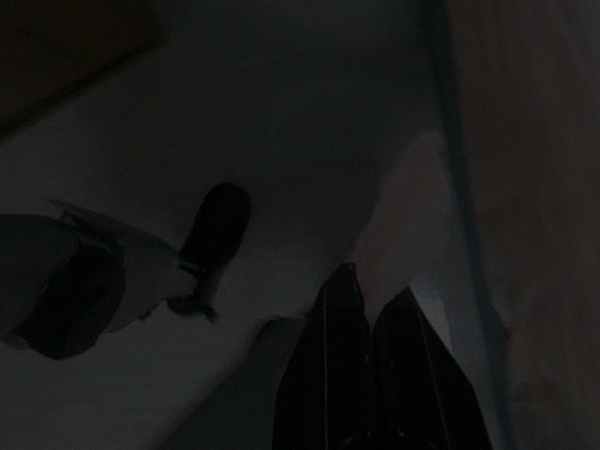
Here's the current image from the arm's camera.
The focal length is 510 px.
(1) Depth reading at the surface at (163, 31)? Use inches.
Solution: roughly 26.4 inches
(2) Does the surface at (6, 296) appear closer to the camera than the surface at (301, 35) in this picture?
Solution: yes
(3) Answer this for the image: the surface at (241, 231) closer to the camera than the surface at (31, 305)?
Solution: no
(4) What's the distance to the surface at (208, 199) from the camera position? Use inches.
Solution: roughly 25.9 inches
